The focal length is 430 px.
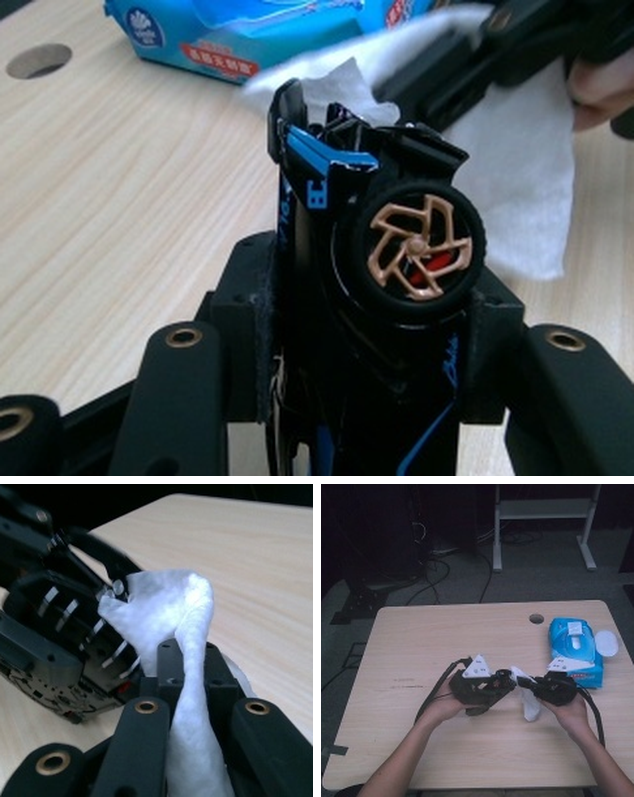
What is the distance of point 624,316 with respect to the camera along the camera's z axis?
18.7cm

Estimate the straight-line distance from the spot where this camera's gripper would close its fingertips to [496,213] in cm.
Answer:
7.6

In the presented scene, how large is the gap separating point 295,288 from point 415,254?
0.024 meters

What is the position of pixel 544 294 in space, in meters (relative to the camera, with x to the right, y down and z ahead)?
(0.102, 0.025, 0.194)

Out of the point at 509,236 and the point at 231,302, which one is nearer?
the point at 231,302

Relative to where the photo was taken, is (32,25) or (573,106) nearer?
(573,106)

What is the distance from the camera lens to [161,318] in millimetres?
195

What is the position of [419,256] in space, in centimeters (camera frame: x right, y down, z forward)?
(1.7, 0.3, 7.3)

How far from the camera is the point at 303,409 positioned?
0.086 m

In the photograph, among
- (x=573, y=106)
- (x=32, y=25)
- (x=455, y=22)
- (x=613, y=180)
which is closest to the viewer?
(x=455, y=22)

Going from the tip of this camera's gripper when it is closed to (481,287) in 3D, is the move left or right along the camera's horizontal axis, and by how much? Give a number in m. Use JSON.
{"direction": "right", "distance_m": 0.022}

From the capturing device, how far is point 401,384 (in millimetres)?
77

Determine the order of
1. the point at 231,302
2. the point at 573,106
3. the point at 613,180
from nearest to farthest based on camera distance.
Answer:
the point at 231,302, the point at 573,106, the point at 613,180

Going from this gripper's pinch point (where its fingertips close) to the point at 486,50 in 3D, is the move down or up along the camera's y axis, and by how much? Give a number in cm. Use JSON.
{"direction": "up", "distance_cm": 5.6}

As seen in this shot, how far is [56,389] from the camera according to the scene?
0.177 metres

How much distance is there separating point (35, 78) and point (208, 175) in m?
0.184

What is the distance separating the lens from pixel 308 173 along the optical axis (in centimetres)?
7.6

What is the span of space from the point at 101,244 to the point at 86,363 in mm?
64

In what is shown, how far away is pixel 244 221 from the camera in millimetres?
226

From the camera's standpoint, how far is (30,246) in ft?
0.728

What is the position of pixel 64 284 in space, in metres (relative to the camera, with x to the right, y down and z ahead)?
(-0.124, 0.023, 0.207)

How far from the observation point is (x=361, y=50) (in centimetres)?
11.4

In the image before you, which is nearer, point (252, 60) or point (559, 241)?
point (559, 241)

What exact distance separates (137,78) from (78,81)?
0.148 feet

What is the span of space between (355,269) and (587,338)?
0.127 ft

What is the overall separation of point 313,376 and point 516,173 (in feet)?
0.360

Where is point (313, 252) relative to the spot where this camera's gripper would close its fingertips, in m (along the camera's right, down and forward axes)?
(-0.009, -0.004, -0.034)
